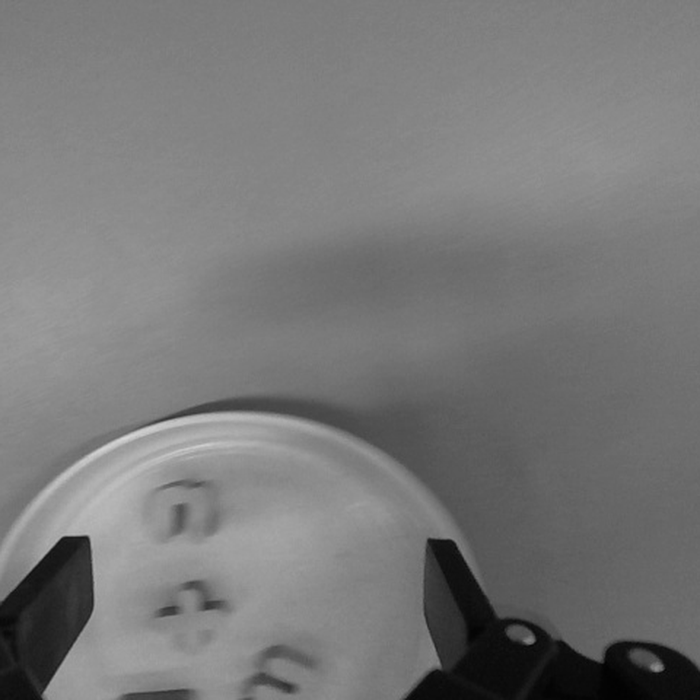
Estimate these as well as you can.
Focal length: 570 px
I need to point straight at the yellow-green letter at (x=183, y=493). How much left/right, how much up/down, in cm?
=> Left 3.5 centimeters; up 0.1 centimeters.
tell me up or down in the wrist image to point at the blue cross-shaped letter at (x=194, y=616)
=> Down.
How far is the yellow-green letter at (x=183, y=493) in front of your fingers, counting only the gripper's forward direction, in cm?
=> 6.5 centimeters.
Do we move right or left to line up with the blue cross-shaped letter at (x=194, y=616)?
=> Left.
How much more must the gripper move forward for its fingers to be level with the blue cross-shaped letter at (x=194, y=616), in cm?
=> 7.0 centimeters.
